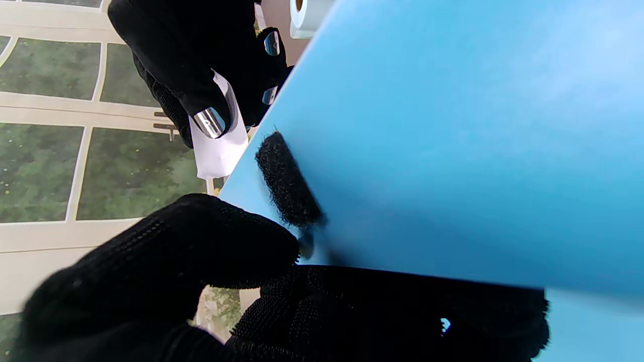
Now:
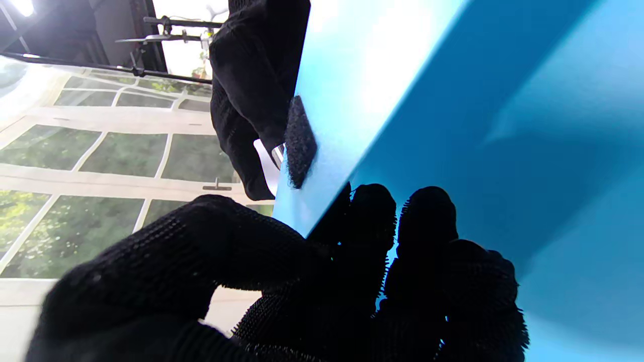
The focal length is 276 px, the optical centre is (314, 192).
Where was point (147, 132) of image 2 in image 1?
[73, 40]
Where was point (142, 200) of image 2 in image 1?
[80, 128]
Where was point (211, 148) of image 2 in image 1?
hidden
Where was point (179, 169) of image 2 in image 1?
[122, 90]
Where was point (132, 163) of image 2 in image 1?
[59, 81]
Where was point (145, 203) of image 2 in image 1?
[85, 132]
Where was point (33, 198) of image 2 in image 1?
out of view
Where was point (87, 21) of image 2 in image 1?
out of view
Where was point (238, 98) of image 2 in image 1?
moved
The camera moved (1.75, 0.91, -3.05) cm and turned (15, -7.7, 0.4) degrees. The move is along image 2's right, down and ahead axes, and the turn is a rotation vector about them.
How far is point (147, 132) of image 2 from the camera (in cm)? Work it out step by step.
Match in image 1: (73, 40)
Lens distortion: small
With the camera's turn undone = (73, 40) rotated by (-15, 7.7, -0.4) degrees = (149, 134)
Disparity in x = 149 - 147 = 2 px, too small to triangulate
Depth by eye ≈ 78.5 cm
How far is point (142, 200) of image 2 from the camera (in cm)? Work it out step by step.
Match in image 1: (80, 128)
Lens distortion: small
With the camera's turn undone = (80, 128) rotated by (-15, 7.7, -0.4) degrees = (142, 205)
Disparity in y = 205 - 200 = 5 px, too small to triangulate
Depth by eye ≈ 60.5 cm
